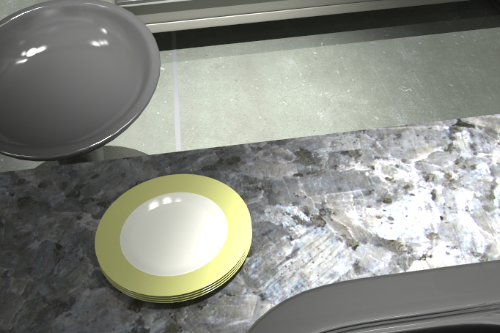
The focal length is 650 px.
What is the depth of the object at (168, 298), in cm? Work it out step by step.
Opposite edges: (104, 276), (249, 250)
Physical span ~ 20.7 cm
Span in pixels = sqrt((249 - 104)**2 + (276 - 250)**2) = 147 px
Distance from the camera = focal length * physical span / span in pixels = 650 * 20.7 / 147 = 91.5 cm
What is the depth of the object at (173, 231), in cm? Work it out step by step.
Opposite edges: (95, 238), (252, 238)
Physical span ~ 21.9 cm
Span in pixels = 252 - 95 = 157 px
Distance from the camera = focal length * physical span / span in pixels = 650 * 21.9 / 157 = 90.7 cm
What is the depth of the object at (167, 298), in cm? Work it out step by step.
Opposite edges: (104, 274), (250, 248)
Physical span ~ 20.8 cm
Span in pixels = sqrt((250 - 104)**2 + (274 - 248)**2) = 148 px
Distance from the camera = focal length * physical span / span in pixels = 650 * 20.8 / 148 = 91.4 cm
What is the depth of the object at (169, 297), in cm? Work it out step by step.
Opposite edges: (104, 276), (249, 250)
Physical span ~ 20.6 cm
Span in pixels = sqrt((249 - 104)**2 + (276 - 250)**2) = 147 px
Distance from the camera = focal length * physical span / span in pixels = 650 * 20.6 / 147 = 91.1 cm
